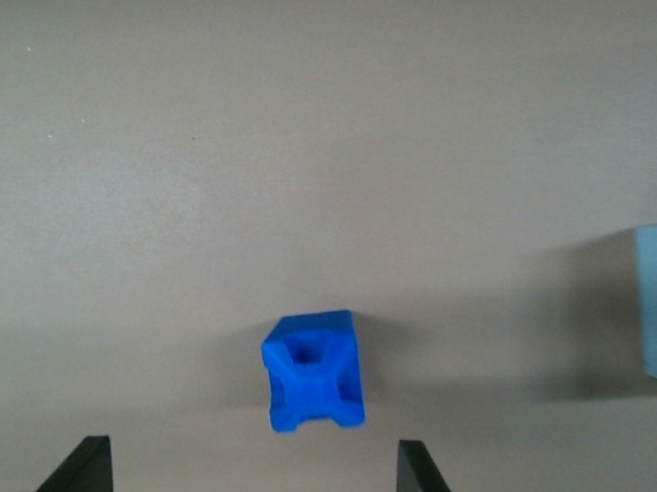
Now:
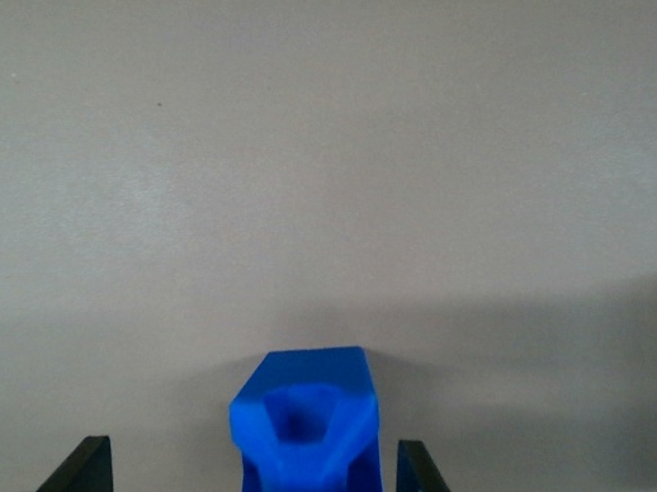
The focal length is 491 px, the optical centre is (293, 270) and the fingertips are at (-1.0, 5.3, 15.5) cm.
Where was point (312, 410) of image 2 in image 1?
[314, 345]
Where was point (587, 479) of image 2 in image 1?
[518, 397]
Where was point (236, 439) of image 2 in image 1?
[266, 364]
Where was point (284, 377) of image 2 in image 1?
[295, 328]
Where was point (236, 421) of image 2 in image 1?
[266, 353]
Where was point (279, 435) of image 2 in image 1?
[294, 359]
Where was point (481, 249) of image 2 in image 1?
[433, 235]
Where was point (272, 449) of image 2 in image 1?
[290, 368]
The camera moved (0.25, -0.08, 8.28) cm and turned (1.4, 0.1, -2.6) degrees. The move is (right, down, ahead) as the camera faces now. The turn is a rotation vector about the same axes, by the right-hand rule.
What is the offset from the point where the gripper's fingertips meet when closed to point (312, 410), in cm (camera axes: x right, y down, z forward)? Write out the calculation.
In image 1: (314, 345)
Lens distortion: small
Corrected for the turn = (314, 345) rotated by (-1.4, -0.1, 2.6) degrees = (310, 358)
Disparity in y = 358 − 410 = -52 px
Pixels from centre = 358 − 270 = 88 px
Depth = (focal length × move down − pixels from centre × move ahead) ÷ disparity = (491 × (-0.08) − 88 × 8.28) ÷ (-52) = (-39.28 − 728.64) ÷ (-52) = -767.92 ÷ (-52) = 14.8 cm
Right of the camera = (x − centre x) × depth ÷ focal length = (312 − 293) × 14.8 ÷ 491 = 0.6 cm
Down from the camera = (y − centre y) × depth ÷ focal length = (410 − 270) × 14.8 ÷ 491 = 4.2 cm
Offset = (right, down, depth) − fingertips = (0.6, 4.2, 14.8) − (-1.0, 5.3, 15.5) = (1.6, -1.1, -0.7) cm
Between the fingers? maybe
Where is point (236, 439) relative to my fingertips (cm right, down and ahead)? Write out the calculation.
In image 1: (266, 364)
Lens distortion: small
Corrected for the turn = (266, 364) rotated by (-1.4, -0.1, 2.6) degrees = (260, 375)
Disparity in y = 375 − 439 = -64 px
Pixels from centre = 375 − 270 = 105 px
Depth = (focal length × move down − pixels from centre × move ahead) ÷ disparity = (491 × (-0.08) − 105 × 8.28) ÷ (-64) = (-39.28 − 869.4) ÷ (-64) = -908.68 ÷ (-64) = 14.2 cm
Right of the camera = (x − centre x) × depth ÷ focal length = (236 − 293) × 14.2 ÷ 491 = -1.6 cm
Down from the camera = (y − centre y) × depth ÷ focal length = (439 − 270) × 14.2 ÷ 491 = 4.9 cm
Offset = (right, down, depth) − fingertips = (-1.6, 4.9, 14.2) − (-1.0, 5.3, 15.5) = (-0.6, -0.4, -1.3) cm
Between the fingers? yes
